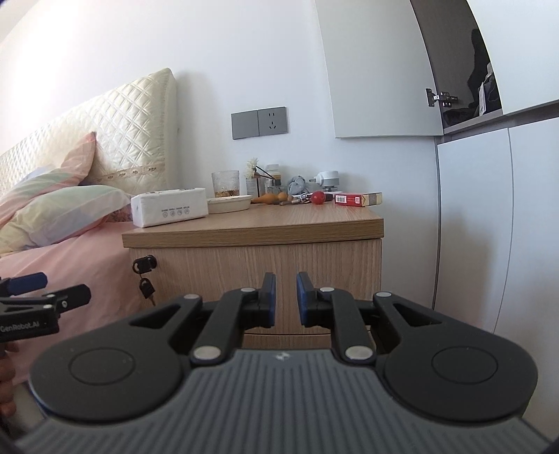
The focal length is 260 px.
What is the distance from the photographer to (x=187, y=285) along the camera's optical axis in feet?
1.180

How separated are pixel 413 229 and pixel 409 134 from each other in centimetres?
29.3

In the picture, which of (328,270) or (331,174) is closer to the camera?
(328,270)

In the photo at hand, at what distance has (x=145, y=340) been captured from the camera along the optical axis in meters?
0.057

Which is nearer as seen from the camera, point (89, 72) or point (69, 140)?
point (69, 140)

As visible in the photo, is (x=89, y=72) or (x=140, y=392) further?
(x=89, y=72)

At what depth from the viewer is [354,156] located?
0.731 m

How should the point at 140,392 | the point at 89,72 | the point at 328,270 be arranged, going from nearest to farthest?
the point at 140,392 < the point at 328,270 < the point at 89,72

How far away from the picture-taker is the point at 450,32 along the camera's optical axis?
0.581m

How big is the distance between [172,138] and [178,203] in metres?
0.394

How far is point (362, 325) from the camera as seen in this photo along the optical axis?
70 millimetres

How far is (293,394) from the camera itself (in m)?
0.043

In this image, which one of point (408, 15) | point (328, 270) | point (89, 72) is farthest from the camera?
point (89, 72)

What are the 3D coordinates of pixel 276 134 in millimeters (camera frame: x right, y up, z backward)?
(-20, 243, -749)

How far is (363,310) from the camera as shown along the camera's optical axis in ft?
0.283

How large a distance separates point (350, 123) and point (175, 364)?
0.749m

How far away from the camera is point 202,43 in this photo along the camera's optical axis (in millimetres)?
728

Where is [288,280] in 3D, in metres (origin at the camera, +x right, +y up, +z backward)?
(0.006, -0.084, -0.335)

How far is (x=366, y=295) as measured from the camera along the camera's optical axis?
0.322 m

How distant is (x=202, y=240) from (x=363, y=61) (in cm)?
68.7

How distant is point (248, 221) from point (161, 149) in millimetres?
483

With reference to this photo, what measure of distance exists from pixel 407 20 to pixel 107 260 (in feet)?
3.509

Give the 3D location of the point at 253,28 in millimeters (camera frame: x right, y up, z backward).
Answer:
(-101, 628, -702)
